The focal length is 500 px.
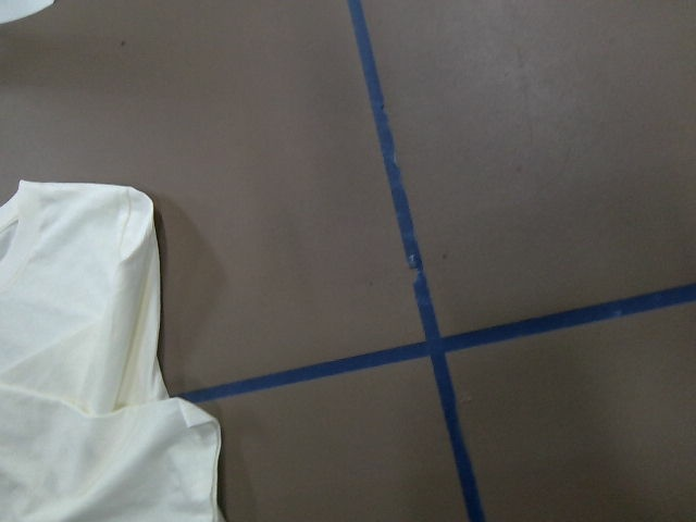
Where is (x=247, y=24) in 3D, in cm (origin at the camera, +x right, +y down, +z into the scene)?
(-8.4, -19.3, 41.3)

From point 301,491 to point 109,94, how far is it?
1.232 ft

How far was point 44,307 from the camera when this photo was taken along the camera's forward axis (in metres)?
0.447

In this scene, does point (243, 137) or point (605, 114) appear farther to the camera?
point (243, 137)

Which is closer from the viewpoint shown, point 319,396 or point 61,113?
point 319,396

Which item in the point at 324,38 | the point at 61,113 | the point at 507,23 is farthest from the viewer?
the point at 61,113

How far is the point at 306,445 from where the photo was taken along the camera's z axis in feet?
1.163

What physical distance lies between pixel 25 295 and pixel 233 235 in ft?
0.719

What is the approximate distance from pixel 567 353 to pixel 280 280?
20.2 cm

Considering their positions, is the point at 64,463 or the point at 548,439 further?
the point at 64,463

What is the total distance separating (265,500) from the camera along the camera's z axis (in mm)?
359

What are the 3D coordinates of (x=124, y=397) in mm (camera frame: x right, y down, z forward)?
(-174, 107, 390)

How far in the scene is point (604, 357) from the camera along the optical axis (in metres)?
0.301

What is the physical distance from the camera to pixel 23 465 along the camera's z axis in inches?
16.93

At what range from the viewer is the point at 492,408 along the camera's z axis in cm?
31.8

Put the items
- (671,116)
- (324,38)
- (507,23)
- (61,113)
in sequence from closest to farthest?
1. (671,116)
2. (507,23)
3. (324,38)
4. (61,113)

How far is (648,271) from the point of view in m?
0.298

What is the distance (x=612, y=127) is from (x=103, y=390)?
0.406m

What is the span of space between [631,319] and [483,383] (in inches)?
3.76

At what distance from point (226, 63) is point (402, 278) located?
0.766ft

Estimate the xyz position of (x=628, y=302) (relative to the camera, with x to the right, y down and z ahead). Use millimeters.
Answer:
(166, 26, 300)

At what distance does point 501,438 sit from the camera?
0.314 meters

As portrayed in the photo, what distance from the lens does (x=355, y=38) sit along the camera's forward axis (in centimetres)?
37.8
